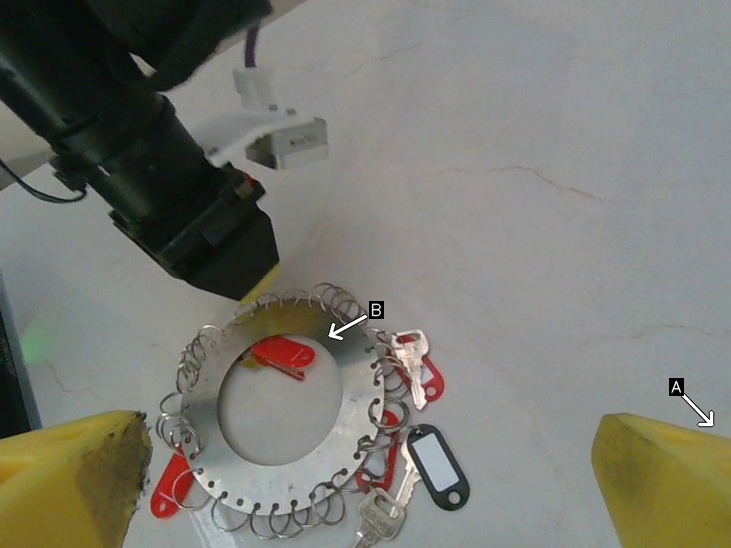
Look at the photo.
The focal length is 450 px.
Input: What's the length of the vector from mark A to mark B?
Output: 22.4cm.
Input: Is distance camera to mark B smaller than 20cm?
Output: Nope.
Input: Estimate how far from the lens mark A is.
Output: 23.9cm.
